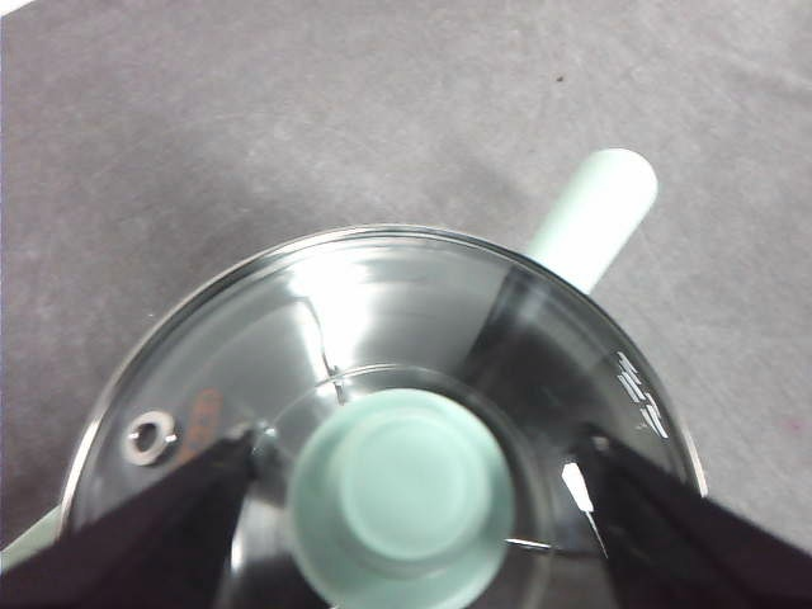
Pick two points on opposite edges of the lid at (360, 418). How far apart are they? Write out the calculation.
True span ~ 14.8 cm
Edges: (94, 418), (669, 418)
Span in pixels = 669 - 94 = 575 px
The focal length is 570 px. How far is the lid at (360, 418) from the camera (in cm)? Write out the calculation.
Distance = focal length * true span / span in pixels = 570 * 14.8 / 575 = 14.7 cm
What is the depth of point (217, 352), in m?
0.152
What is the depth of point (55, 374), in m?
0.292
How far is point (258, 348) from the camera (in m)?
0.156
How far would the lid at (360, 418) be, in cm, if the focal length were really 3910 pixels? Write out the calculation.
Distance = focal length * true span / span in pixels = 3910 * 14.8 / 575 = 100.6 cm
